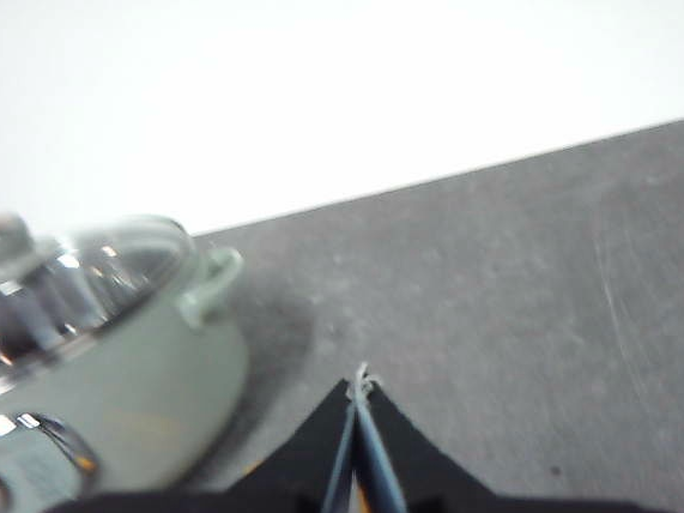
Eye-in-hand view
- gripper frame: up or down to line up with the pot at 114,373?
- down
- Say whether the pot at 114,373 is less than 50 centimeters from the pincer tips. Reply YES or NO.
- YES
